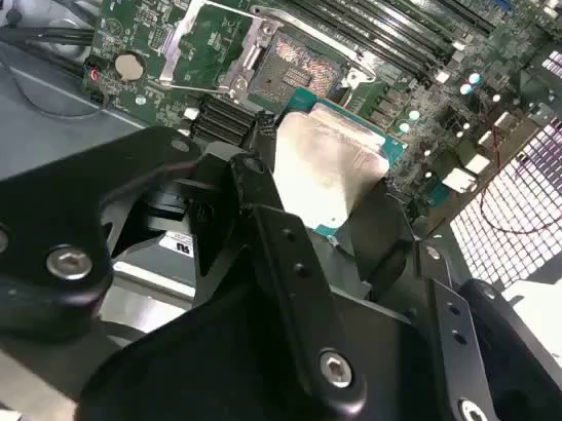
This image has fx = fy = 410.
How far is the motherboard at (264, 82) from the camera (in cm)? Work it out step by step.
Real span ≈ 33.1 cm
Opposite edges: (84, 82), (521, 82)
Span in pixels = 521 − 84 = 437 px
Distance from the camera = focal length × real span ÷ span in pixels = 410 × 33.1 ÷ 437 = 31.1 cm
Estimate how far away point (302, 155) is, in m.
0.15
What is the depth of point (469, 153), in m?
0.32
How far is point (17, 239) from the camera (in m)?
0.06
